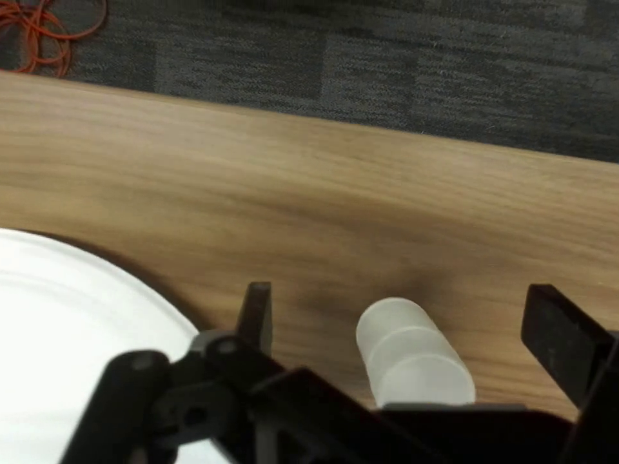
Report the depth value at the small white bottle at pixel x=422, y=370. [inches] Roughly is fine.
The small white bottle at pixel x=422, y=370 lies at roughly 6 inches from the camera.
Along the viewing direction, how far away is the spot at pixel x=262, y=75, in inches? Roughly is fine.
From the look of it, the spot at pixel x=262, y=75 is 48 inches from the camera.
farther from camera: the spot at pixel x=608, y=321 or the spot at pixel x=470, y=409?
Given the spot at pixel x=608, y=321 and the spot at pixel x=470, y=409, the farther one from the lens is the spot at pixel x=608, y=321.
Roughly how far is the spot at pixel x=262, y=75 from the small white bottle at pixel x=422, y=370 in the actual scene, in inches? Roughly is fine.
The spot at pixel x=262, y=75 and the small white bottle at pixel x=422, y=370 sit about 46 inches from each other.
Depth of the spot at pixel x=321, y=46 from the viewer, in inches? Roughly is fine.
The spot at pixel x=321, y=46 sits 47 inches from the camera.
